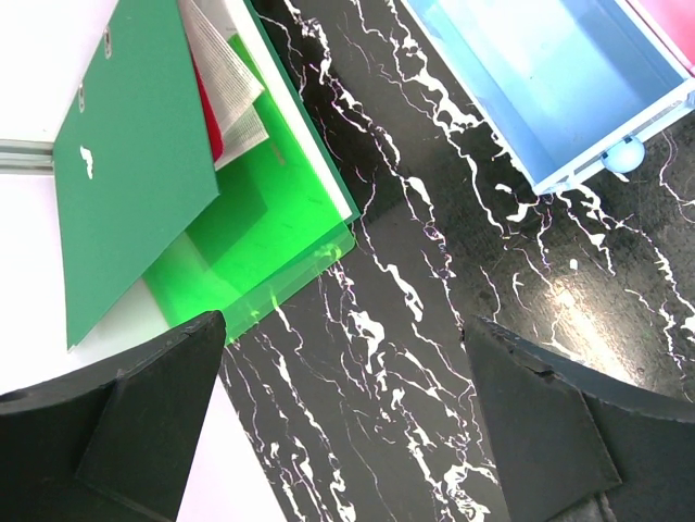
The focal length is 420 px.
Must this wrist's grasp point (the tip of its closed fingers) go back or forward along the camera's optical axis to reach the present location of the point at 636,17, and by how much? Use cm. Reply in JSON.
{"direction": "forward", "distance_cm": 3.3}

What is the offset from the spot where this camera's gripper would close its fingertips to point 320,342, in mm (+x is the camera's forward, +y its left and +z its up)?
(264, 25, -56)

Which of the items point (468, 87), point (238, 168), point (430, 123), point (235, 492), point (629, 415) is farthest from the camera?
point (235, 492)

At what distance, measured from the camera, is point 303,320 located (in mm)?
423

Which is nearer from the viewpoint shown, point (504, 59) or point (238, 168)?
point (504, 59)

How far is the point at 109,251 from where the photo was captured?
1.231 feet

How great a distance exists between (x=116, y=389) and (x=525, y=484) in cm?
9.2

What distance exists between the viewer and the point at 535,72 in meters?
0.270

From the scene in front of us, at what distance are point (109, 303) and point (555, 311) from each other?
359 millimetres

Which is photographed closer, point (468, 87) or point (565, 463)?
point (565, 463)

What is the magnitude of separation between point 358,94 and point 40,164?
43.5cm

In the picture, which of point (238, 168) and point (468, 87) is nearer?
point (468, 87)

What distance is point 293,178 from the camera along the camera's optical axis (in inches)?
15.56

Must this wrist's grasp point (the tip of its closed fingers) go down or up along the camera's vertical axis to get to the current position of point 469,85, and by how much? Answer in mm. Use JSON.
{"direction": "up", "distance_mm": 120}

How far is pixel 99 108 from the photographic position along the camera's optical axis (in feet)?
1.368

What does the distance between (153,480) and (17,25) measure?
0.491m

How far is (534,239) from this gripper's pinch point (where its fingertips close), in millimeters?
191

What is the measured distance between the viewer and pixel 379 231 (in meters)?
0.357

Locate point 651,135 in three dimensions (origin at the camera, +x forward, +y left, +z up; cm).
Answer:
(23.9, -17.2, 7.4)

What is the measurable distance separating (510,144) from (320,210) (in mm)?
197

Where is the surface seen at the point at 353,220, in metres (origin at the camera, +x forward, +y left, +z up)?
(0.368, -0.004, 0.039)

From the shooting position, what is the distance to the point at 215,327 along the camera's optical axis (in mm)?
139

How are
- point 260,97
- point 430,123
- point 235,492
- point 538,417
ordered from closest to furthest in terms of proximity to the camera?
point 538,417 → point 430,123 → point 260,97 → point 235,492

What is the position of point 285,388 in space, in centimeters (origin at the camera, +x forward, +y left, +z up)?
(45.2, 6.8, -13.2)

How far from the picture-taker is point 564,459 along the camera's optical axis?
8.1cm

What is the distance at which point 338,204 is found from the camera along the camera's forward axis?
0.374 meters

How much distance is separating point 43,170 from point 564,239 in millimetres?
599
